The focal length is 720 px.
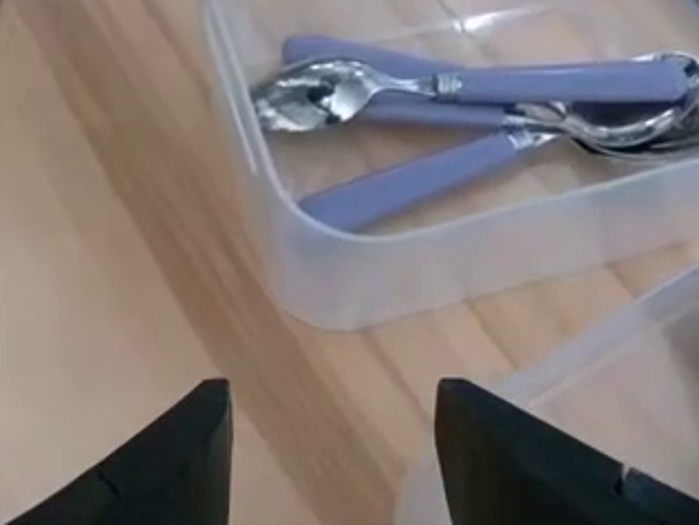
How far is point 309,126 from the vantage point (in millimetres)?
271

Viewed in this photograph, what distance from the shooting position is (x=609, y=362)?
252mm

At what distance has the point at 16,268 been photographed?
0.232 meters

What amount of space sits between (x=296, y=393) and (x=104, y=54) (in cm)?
15.7

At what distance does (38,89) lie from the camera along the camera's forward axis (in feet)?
0.871

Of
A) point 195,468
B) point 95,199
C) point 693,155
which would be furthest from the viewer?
point 693,155

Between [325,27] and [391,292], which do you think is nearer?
[391,292]

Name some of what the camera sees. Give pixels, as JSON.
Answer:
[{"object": "clear plastic compartment tray", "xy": [349, 256]}]

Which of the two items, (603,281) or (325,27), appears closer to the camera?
(603,281)

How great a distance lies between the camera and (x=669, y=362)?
256 millimetres

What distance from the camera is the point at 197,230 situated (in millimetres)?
250

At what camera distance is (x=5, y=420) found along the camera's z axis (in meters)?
0.209

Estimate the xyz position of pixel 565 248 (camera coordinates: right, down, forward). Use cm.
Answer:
(7.7, -0.5, 26.5)

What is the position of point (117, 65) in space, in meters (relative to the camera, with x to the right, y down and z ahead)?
(-0.092, -0.078, 0.277)

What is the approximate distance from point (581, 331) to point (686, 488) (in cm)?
5.9

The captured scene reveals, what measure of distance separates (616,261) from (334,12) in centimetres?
15.3

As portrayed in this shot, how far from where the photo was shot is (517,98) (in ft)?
0.909

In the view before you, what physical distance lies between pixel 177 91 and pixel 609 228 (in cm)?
17.1
